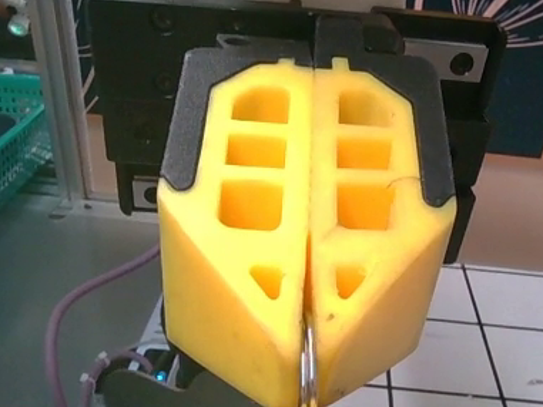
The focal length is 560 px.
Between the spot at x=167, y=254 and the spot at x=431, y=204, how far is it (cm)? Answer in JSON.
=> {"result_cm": 4.5}
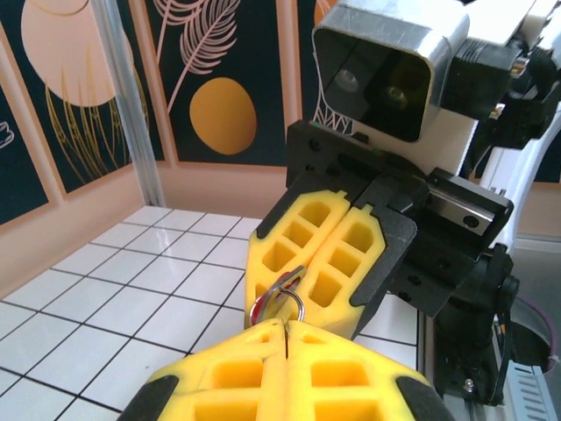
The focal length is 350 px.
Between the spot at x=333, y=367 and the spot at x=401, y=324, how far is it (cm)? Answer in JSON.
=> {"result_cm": 48.1}
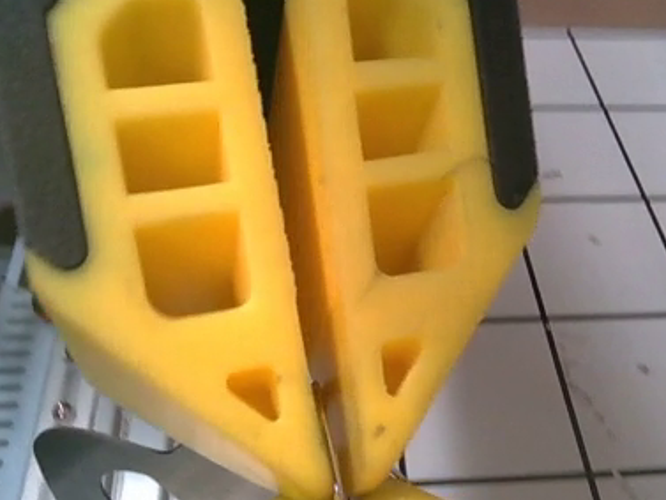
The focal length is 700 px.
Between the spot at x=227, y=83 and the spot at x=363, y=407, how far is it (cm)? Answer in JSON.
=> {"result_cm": 3.7}
